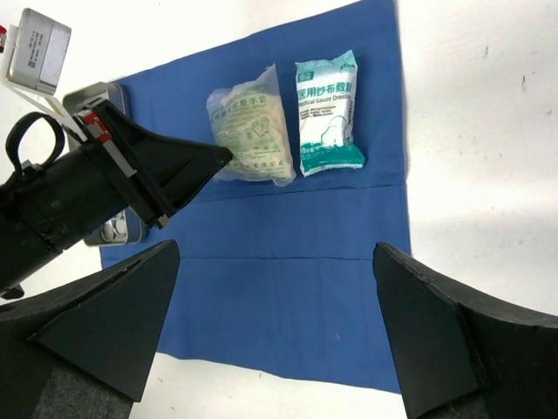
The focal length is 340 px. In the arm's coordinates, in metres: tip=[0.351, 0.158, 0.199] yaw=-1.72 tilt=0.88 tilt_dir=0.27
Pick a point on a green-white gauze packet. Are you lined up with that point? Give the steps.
Green-white gauze packet: at (326, 83)
Spot straight below the gripper: (371, 210)
Error right in the image ~ -0.035 m
Error up in the image ~ 0.112 m
Image right, in the arm's axes = (cos(yaw), sin(yaw)) = (cos(-1.72), sin(-1.72)) = (-0.149, -0.989)
Image up, in the arm's axes = (-sin(yaw), cos(yaw)) = (0.989, -0.149)
Move = error right * image right + error up * image up = -0.035 * (-0.149, -0.989) + 0.112 * (0.989, -0.149) = (0.116, 0.018) m
Target = tip + move = (0.351, 0.158) + (0.116, 0.018) = (0.467, 0.176) m
Length of the move = sqrt(0.116**2 + 0.018**2) = 0.117 m
Lined up (within 0.02 m)? 0.117 >= 0.02, so no
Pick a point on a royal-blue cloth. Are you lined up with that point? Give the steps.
Royal-blue cloth: at (274, 297)
Spot straight below the gripper: (371, 210)
Error right in the image ~ -0.103 m
Error up in the image ~ -0.097 m
Image right, in the arm's axes = (cos(yaw), sin(yaw)) = (cos(-1.72), sin(-1.72)) = (-0.149, -0.989)
Image up, in the arm's axes = (-sin(yaw), cos(yaw)) = (0.989, -0.149)
Move = error right * image right + error up * image up = -0.103 * (-0.149, -0.989) + (-0.097) * (0.989, -0.149) = (-0.081, 0.116) m
Target = tip + move = (0.351, 0.158) + (-0.081, 0.116) = (0.270, 0.274) m
Length of the move = sqrt((-0.081)**2 + 0.116**2) = 0.141 m
Lined up (within 0.02 m)? 0.141 >= 0.02, so no
